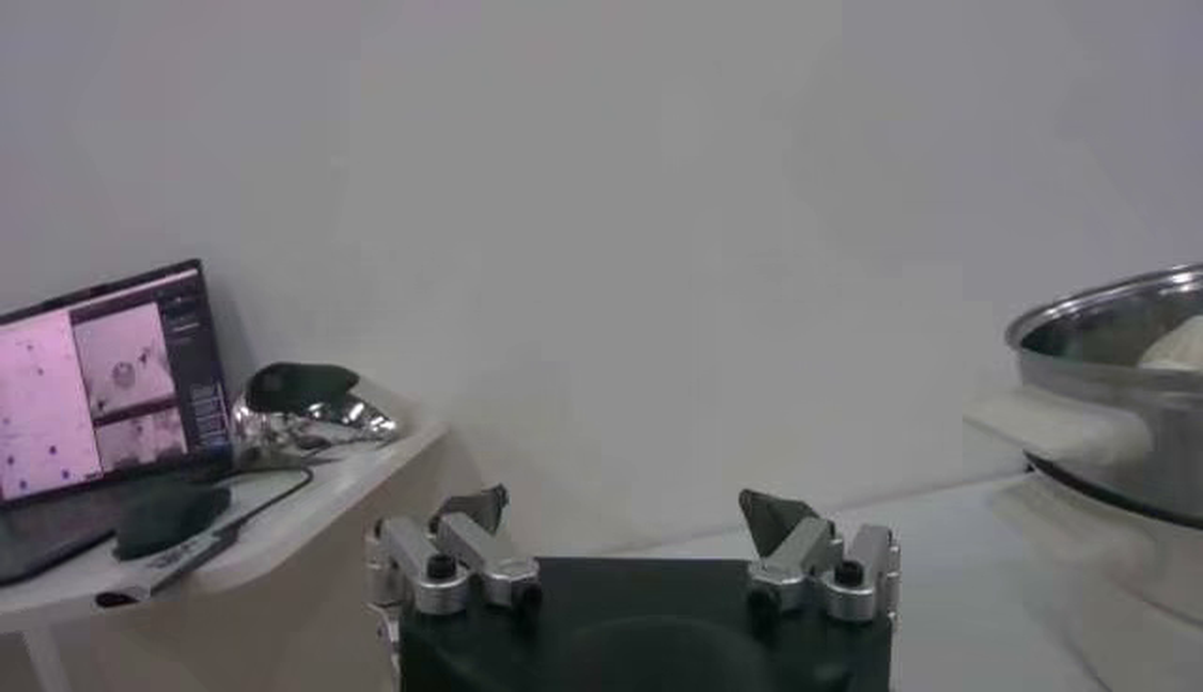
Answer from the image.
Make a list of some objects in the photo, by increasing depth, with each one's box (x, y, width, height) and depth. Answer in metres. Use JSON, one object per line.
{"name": "silver metal pot", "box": [966, 265, 237, 427], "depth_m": 0.288}
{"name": "white object", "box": [964, 385, 190, 79], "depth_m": 0.312}
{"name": "white object", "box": [991, 476, 212, 216], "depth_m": 0.323}
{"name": "shiny silver object", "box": [1006, 265, 197, 260], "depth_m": 0.425}
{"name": "white object", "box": [0, 404, 447, 288], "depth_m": 0.427}
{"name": "black computer mouse", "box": [115, 483, 116, 77], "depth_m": 0.481}
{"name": "white object", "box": [624, 478, 479, 214], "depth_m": 0.516}
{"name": "shiny silver object", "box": [231, 376, 177, 87], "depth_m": 0.700}
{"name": "black laptop", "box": [0, 260, 231, 325], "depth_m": 0.761}

